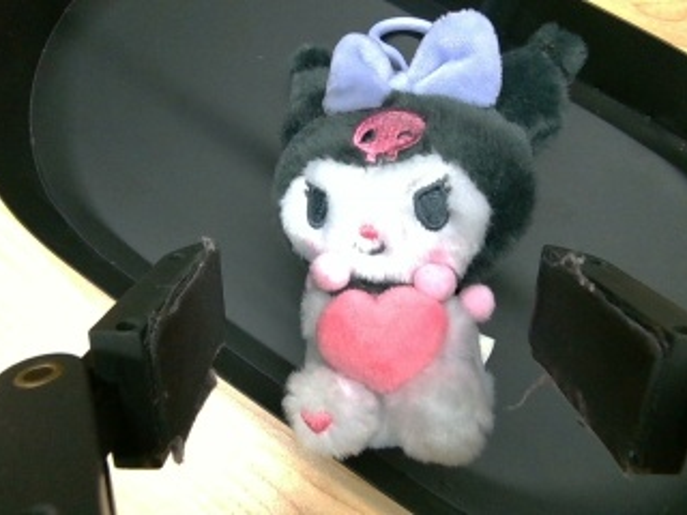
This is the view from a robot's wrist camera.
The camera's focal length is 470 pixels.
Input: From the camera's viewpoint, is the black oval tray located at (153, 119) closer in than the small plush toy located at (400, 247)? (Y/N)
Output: N.
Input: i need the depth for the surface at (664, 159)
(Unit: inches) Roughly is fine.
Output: It's 7 inches away.
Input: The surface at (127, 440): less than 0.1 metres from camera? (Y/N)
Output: Y.
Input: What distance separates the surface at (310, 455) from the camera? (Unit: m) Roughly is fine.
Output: Roughly 0.16 metres from the viewpoint.
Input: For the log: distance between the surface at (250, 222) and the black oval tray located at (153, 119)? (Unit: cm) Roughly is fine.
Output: It comes to 6 centimetres.
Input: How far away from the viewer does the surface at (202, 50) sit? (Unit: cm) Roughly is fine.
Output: About 18 centimetres.
